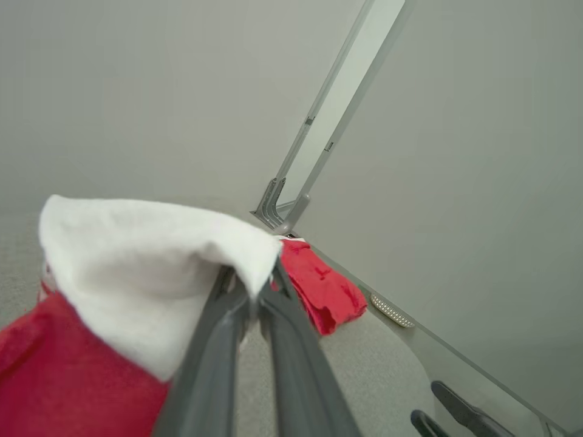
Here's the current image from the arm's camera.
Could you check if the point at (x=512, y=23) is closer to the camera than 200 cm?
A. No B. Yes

B

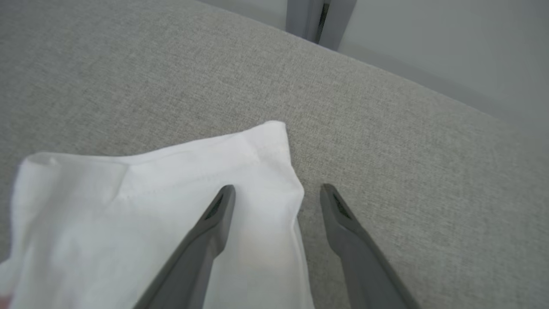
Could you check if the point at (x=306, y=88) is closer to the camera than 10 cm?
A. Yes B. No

B

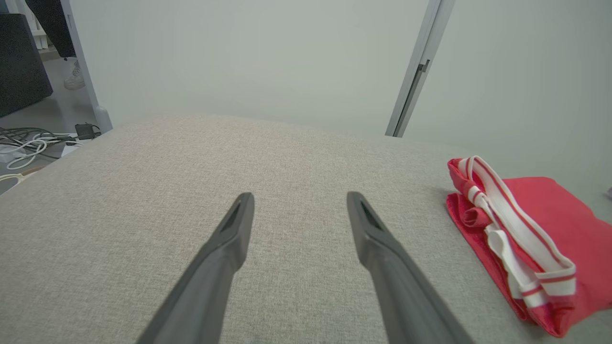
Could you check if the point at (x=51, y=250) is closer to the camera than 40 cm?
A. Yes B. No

A

